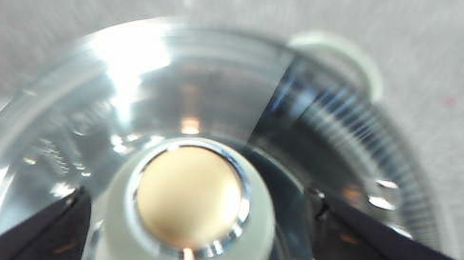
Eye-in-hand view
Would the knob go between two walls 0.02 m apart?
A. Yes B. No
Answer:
B
